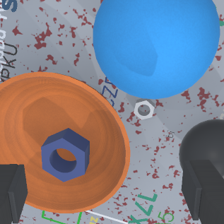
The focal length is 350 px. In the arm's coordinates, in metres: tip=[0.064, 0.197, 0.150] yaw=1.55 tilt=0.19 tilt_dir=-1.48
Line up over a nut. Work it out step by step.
Nut: pixel (142, 113)
Where the gripper would land: (128, 97)
Offset right in the picture ≈ 0.010 m
Offset up in the picture ≈ -0.010 m
Picture right, in the arm's axes = (cos(yaw), sin(yaw)) = (cos(1.55), sin(1.55)) = (0.021, 1.000)
Picture up, in the arm's axes = (-sin(yaw), cos(yaw)) = (-1.000, 0.021)
Move = offset right × picture right + offset up × picture up = 0.010 × (0.021, 1.000) + (-0.010) × (-1.000, 0.021) = (0.010, 0.010) m
Target = tip + move = (0.064, 0.197) + (0.010, 0.010) = (0.074, 0.207) m
Length of the move = √(0.010² + 0.010²) = 0.014 m
Lined up already (within 0.02 m)? 0.014 < 0.02, so yes
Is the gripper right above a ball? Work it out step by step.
Ball: pixel (155, 44)
Where the gripper would land: (128, 97)
Offset right in the picture ≈ 0.019 m
Offset up in the picture ≈ 0.051 m
Picture right, in the arm's axes = (cos(yaw), sin(yaw)) = (cos(1.55), sin(1.55)) = (0.021, 1.000)
Picture up, in the arm's axes = (-sin(yaw), cos(yaw)) = (-1.000, 0.021)
Move = offset right × picture right + offset up × picture up = 0.019 × (0.021, 1.000) + 0.051 × (-1.000, 0.021) = (-0.051, 0.020) m
Target = tip + move = (0.064, 0.197) + (-0.051, 0.020) = (0.013, 0.217) m
Length of the move = √((-0.051)² + 0.020²) = 0.055 m
Lined up (within 0.02 m)? 0.055 ≥ 0.02, so no
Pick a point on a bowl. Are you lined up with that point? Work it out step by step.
Bowl: pixel (46, 115)
Where the gripper would land: (128, 97)
Offset right in the picture ≈ -0.061 m
Offset up in the picture ≈ -0.014 m
Picture right, in the arm's axes = (cos(yaw), sin(yaw)) = (cos(1.55), sin(1.55)) = (0.021, 1.000)
Picture up, in the arm's axes = (-sin(yaw), cos(yaw)) = (-1.000, 0.021)
Move = offset right × picture right + offset up × picture up = -0.061 × (0.021, 1.000) + (-0.014) × (-1.000, 0.021) = (0.013, -0.061) m
Target = tip + move = (0.064, 0.197) + (0.013, -0.061) = (0.077, 0.136) m
Length of the move = √(0.013² + (-0.061)²) = 0.062 m
Lined up (within 0.02 m)? 0.062 ≥ 0.02, so no
